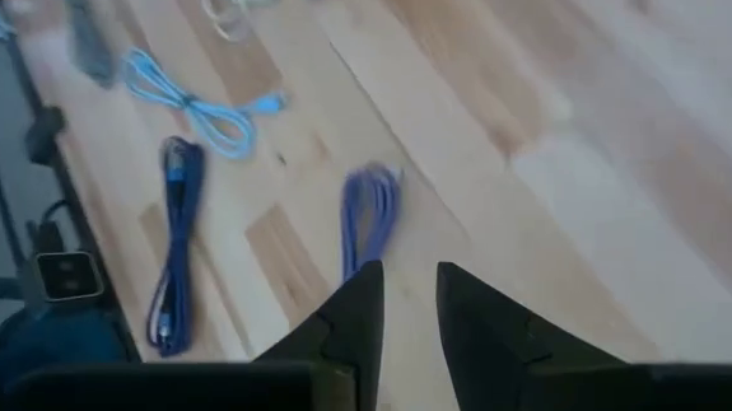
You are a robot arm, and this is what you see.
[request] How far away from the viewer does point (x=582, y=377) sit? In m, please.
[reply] approximately 0.045 m
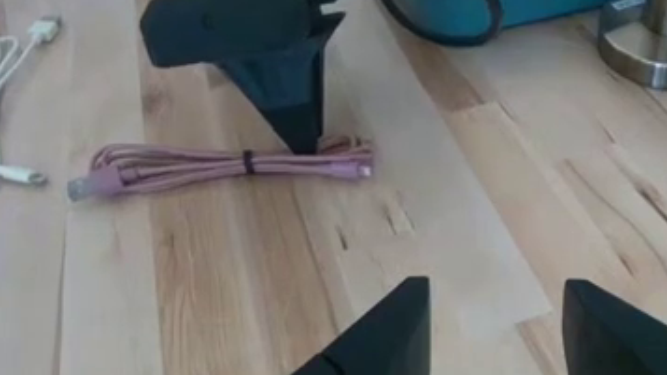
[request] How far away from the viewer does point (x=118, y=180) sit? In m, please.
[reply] approximately 0.355 m
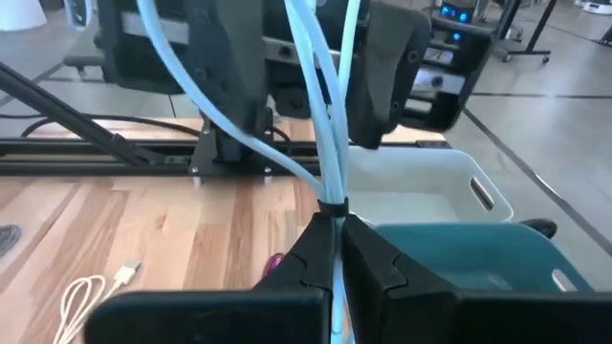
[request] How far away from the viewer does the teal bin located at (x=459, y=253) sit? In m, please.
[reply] approximately 0.348 m
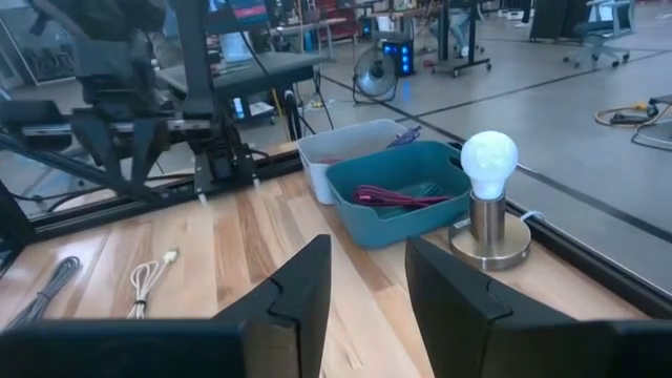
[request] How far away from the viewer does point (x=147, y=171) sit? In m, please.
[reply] approximately 0.357 m
